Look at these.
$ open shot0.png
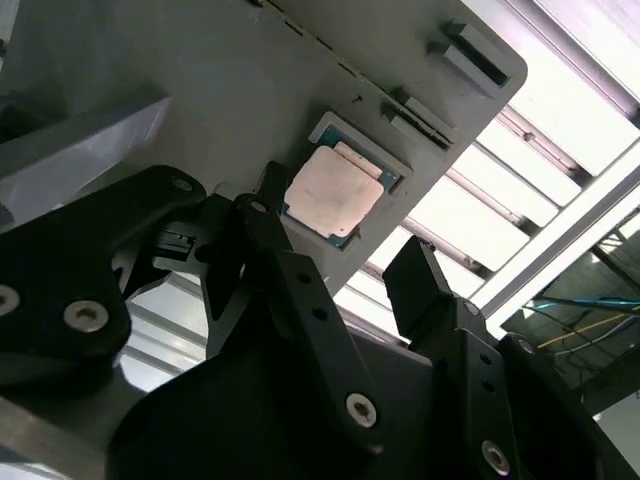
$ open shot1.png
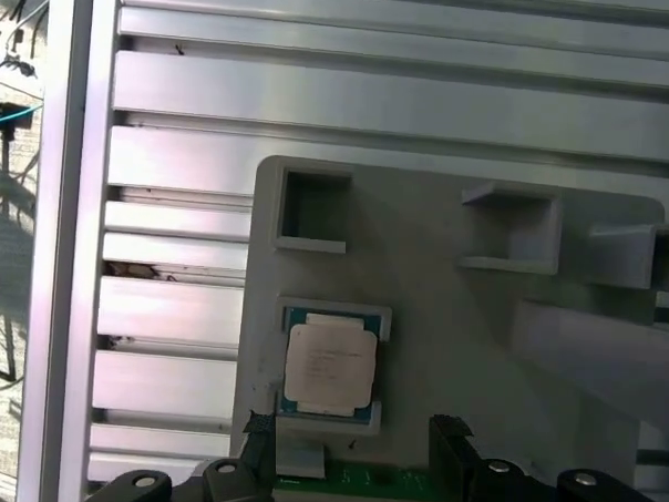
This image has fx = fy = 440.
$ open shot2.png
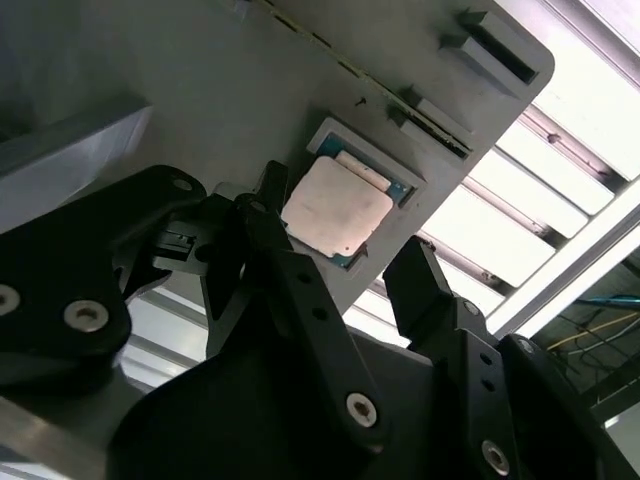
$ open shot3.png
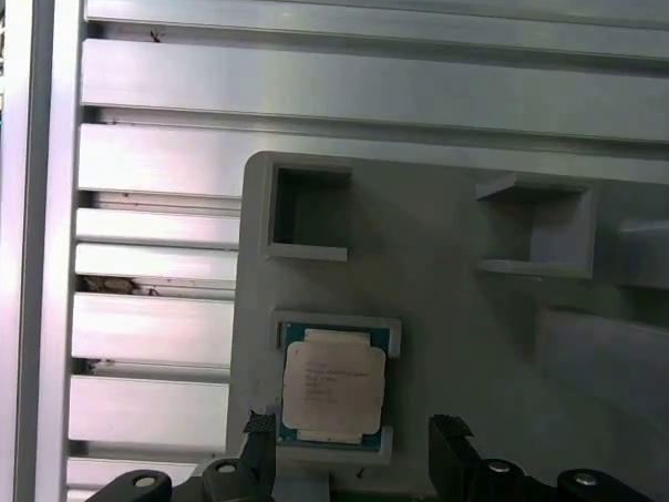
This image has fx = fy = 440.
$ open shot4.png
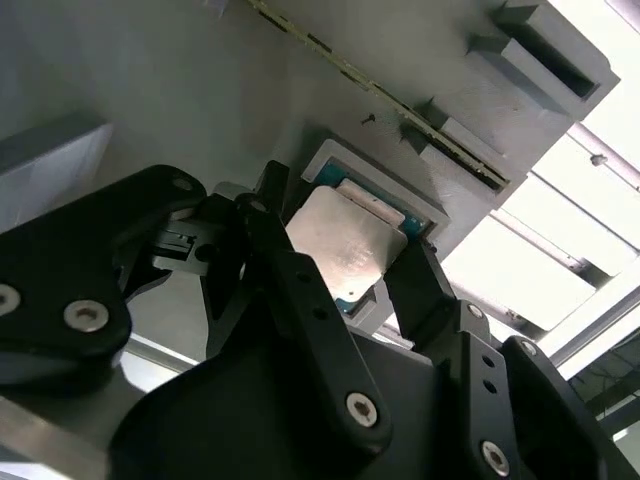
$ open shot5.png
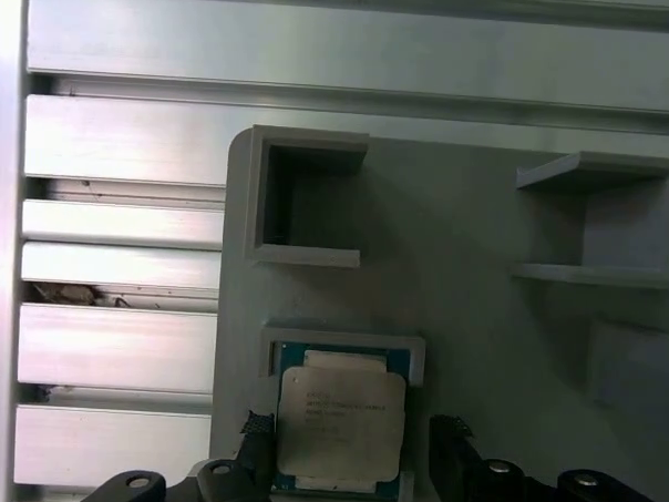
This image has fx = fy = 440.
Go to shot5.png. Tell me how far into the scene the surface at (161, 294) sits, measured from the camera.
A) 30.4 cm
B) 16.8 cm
B
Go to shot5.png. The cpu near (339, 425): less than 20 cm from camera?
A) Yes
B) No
A
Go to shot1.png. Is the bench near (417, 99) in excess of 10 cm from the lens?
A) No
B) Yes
B
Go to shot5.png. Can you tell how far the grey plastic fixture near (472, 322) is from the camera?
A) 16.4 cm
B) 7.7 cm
A
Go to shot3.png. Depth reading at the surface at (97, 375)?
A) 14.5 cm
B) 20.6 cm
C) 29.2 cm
B
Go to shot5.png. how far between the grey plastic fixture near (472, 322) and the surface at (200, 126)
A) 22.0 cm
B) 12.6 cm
B
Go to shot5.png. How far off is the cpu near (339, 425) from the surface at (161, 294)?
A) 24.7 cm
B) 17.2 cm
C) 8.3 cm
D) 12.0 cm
C
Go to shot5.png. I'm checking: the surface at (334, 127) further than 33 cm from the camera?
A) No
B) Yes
A
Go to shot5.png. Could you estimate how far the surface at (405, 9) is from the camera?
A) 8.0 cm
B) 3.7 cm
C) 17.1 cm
C
